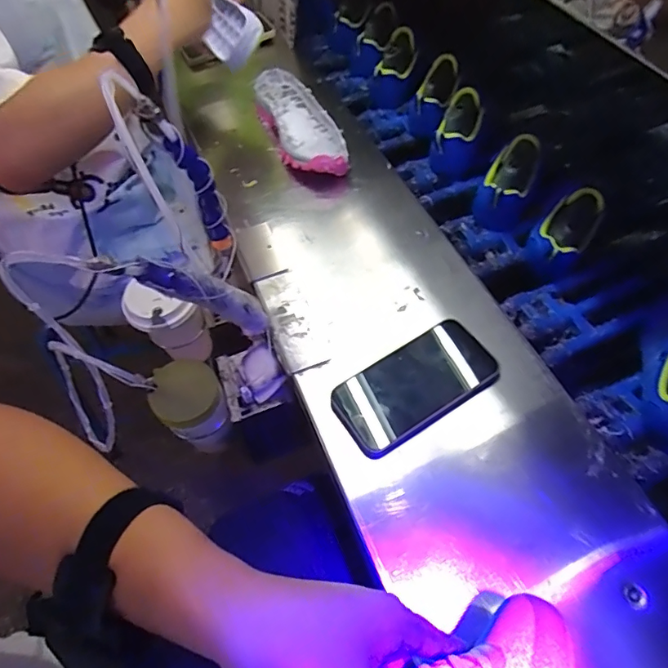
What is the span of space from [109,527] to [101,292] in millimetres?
556

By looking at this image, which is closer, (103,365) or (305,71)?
(103,365)

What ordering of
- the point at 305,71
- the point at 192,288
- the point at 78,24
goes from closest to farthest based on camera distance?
the point at 192,288, the point at 78,24, the point at 305,71

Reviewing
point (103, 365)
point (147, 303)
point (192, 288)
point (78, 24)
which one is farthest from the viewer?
point (78, 24)

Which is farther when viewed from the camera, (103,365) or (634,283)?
(634,283)

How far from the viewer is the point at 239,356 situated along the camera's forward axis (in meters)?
0.57

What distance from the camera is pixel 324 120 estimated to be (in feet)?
2.35

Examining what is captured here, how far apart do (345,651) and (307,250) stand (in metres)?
0.45

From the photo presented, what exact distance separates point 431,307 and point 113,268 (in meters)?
0.33

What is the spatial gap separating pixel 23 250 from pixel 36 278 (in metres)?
0.04

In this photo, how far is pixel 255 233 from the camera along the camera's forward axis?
612 millimetres

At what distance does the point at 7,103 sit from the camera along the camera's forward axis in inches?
16.49

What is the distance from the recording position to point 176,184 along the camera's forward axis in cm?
86.4

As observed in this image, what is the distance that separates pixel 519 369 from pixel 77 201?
632 mm

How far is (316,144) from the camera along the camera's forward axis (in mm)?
706

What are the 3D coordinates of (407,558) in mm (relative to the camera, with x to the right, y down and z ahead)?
(99, 304, 648)

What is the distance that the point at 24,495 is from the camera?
12.33 inches

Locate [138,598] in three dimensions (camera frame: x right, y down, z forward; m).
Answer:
(-0.099, 0.134, 0.243)

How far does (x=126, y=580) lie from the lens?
0.24m

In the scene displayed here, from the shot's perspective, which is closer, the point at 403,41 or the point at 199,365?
the point at 199,365

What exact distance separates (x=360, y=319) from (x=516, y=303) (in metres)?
0.20

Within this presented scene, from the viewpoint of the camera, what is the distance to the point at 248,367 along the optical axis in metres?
0.56

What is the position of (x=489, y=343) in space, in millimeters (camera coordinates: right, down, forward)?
(162, 10, 497)
